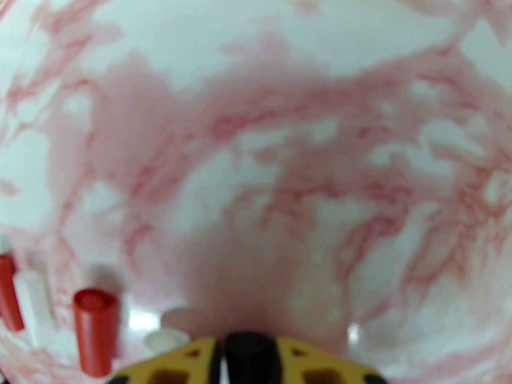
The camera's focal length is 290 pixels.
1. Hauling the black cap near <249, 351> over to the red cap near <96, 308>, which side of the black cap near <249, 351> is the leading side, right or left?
left
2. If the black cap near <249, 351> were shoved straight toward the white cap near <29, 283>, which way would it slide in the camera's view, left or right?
left
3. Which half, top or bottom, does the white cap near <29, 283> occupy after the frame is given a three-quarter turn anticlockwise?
top
